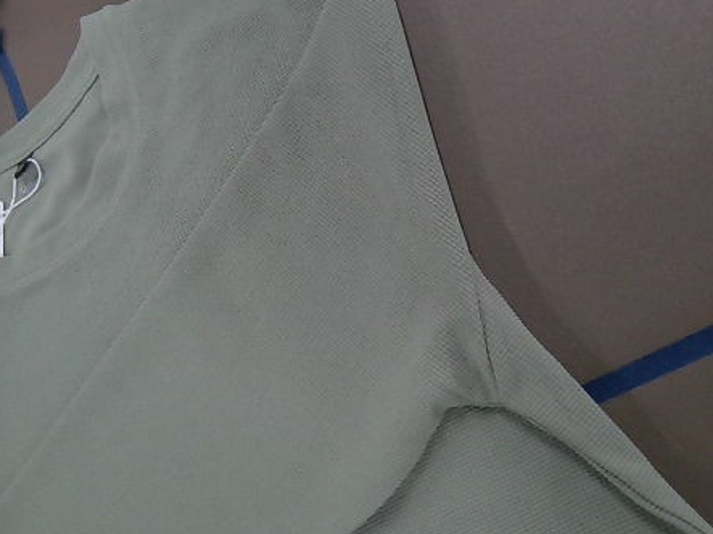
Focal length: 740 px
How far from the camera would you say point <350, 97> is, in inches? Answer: 14.2 in
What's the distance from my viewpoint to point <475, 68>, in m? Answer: 0.340 m
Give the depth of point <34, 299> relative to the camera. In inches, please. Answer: 17.5 in
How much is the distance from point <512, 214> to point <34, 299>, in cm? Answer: 29.1 cm
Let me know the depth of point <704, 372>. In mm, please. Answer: 289 mm
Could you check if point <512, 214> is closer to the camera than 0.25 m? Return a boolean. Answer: false
